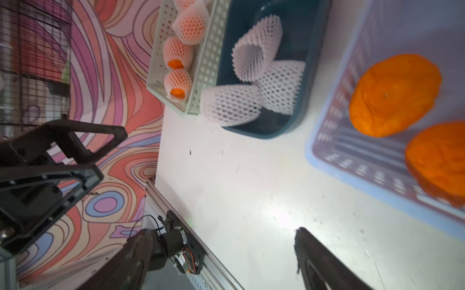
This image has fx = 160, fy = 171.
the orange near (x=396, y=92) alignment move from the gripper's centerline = 17 centimeters to the right and 6 centimeters up
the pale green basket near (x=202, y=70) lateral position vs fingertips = 5 centimeters to the left
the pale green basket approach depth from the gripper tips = 31 centimeters
